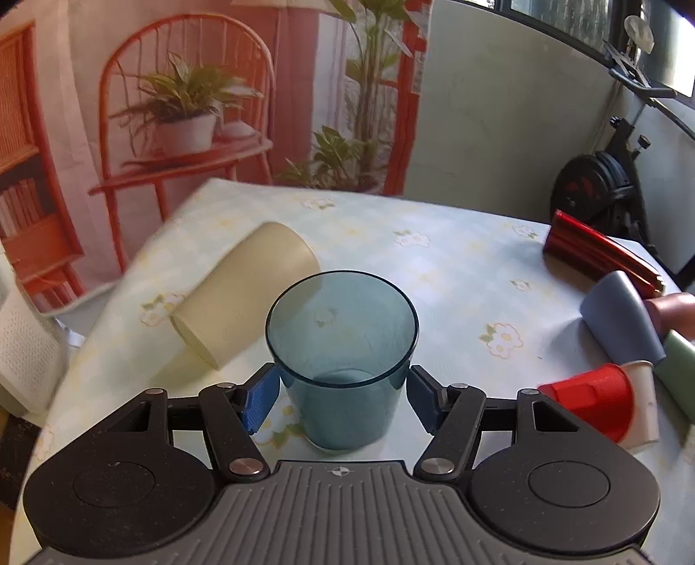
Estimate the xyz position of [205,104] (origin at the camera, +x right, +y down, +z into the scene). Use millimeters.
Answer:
(-294, -407, 571)

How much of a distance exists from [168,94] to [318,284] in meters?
0.642

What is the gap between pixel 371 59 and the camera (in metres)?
0.704

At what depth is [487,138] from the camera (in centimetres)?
117.4

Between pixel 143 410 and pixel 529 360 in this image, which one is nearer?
pixel 143 410

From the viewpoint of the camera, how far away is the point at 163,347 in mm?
223

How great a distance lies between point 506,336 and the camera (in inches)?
10.36

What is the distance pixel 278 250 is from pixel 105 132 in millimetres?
586

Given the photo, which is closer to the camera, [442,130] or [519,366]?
[519,366]

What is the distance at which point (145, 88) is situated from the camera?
0.466 metres

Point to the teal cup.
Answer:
[343, 348]

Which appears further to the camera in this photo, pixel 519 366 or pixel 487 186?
pixel 487 186

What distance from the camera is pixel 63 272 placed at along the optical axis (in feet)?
1.821

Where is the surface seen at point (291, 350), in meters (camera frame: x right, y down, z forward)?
(-0.024, 0.027, 0.150)

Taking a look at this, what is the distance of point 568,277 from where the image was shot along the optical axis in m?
0.342

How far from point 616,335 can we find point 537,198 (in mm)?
1415

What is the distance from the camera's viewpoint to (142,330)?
0.232m

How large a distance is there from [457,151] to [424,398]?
136.8 cm

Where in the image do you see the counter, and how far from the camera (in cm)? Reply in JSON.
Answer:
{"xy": [456, 270], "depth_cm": 32.9}
